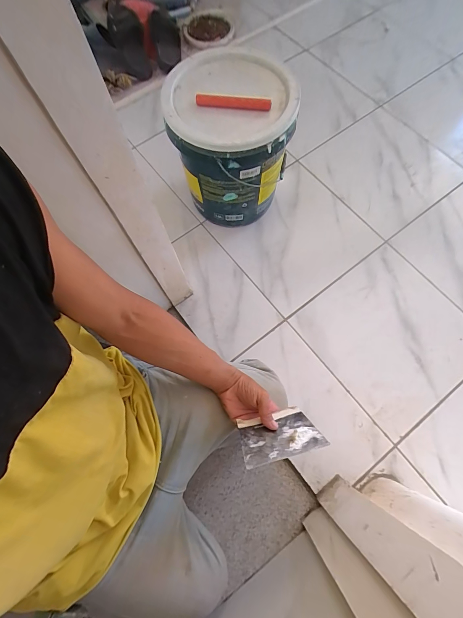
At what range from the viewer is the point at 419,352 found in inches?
30.78

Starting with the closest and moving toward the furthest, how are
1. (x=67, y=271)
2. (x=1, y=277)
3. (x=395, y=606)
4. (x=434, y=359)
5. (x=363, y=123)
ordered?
(x=1, y=277)
(x=67, y=271)
(x=395, y=606)
(x=434, y=359)
(x=363, y=123)

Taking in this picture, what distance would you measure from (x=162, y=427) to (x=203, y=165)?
22.48 inches

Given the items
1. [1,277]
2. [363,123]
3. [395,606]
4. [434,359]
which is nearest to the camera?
[1,277]

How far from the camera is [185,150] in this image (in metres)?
0.658

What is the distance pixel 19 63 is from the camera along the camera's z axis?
0.254 m

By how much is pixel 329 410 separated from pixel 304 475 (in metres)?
0.165

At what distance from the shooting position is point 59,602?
40.6 centimetres

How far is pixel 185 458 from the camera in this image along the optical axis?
531 millimetres

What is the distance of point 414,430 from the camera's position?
723mm

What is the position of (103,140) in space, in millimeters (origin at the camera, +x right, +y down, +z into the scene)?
(-147, -195, 341)

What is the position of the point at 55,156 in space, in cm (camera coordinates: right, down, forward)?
(-20.2, -17.5, 33.8)

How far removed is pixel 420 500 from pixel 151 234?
0.678 meters

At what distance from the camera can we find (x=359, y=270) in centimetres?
86.6

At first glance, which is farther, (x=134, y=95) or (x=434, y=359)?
(x=134, y=95)

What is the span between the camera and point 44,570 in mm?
307

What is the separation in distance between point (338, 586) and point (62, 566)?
15.54 inches

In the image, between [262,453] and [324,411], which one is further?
[324,411]

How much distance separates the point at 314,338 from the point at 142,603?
25.03 inches

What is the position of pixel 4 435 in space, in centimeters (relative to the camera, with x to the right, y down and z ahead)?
(-17.5, 9.7, 22.7)

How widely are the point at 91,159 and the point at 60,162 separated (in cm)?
3.4

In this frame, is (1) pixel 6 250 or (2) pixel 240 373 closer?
(1) pixel 6 250

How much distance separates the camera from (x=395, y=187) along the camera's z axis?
95.0cm
